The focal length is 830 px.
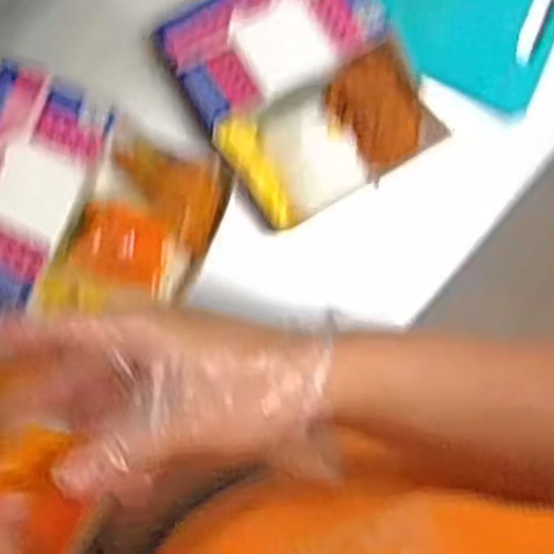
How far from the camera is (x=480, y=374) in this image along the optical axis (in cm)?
42.3

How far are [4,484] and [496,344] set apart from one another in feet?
0.833

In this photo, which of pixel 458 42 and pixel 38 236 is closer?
pixel 38 236

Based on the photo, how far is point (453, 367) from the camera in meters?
0.424

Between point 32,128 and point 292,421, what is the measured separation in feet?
1.155

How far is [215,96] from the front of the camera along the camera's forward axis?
671 millimetres

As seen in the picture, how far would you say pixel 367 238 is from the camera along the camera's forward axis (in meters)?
1.197

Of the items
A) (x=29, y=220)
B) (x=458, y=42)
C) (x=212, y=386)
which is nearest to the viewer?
(x=212, y=386)

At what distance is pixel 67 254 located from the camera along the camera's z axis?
2.135 feet

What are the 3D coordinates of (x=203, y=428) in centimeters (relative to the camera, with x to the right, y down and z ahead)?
(-3.7, 7.2, 41.3)

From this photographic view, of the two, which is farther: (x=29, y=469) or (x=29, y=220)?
(x=29, y=220)

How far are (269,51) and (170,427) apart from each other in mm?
368

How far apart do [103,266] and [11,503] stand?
26.1cm

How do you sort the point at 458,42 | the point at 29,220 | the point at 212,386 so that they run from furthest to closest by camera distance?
1. the point at 458,42
2. the point at 29,220
3. the point at 212,386

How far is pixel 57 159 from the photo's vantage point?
643 mm

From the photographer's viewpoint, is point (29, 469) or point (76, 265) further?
point (76, 265)

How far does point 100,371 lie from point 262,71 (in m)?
0.329

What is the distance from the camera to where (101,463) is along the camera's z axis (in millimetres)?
412

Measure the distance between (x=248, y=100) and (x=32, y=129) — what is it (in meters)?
0.178

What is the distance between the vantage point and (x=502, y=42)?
76.0 cm

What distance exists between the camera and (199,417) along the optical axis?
1.351 ft

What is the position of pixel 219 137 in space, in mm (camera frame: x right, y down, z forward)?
(-48, -115, 677)

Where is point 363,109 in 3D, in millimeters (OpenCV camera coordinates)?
(72, -140, 694)
